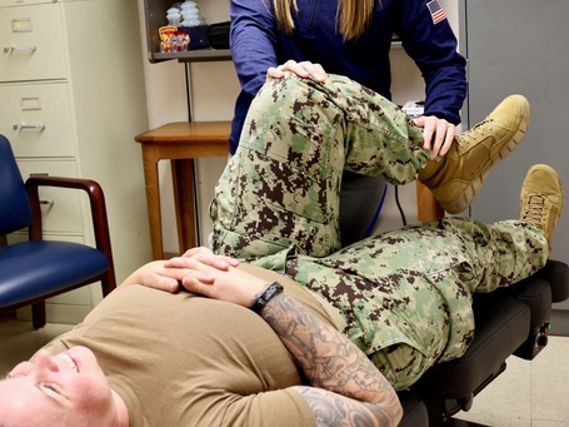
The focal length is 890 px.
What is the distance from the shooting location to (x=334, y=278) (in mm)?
1671

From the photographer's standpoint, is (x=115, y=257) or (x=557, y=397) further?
(x=115, y=257)

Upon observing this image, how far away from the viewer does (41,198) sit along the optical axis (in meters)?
3.31

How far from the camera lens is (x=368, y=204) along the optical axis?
208cm

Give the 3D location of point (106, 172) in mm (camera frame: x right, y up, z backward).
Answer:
(-694, 160, -3442)

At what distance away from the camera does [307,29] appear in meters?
2.09

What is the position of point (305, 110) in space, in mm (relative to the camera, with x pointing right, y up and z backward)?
(38, 191, -1664)

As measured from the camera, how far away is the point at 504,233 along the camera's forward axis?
2068mm

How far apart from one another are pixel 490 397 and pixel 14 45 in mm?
2038

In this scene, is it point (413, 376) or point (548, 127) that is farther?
point (548, 127)

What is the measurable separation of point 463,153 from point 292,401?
0.85 m

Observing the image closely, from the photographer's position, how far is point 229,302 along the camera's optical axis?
1.49 m

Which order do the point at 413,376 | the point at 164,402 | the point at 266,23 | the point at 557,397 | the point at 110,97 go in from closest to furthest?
the point at 164,402
the point at 413,376
the point at 266,23
the point at 557,397
the point at 110,97

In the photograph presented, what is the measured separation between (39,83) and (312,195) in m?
1.83

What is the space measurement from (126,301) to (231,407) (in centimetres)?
29

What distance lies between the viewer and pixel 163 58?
341 cm

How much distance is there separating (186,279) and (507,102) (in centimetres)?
99

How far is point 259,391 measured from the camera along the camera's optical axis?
1.43 metres

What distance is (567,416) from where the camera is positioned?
266cm

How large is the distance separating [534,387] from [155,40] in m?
1.82

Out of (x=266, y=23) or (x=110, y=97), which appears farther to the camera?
(x=110, y=97)

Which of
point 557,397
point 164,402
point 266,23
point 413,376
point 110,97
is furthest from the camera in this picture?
point 110,97

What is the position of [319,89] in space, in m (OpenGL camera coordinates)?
(0.06, 0.23, -1.68)
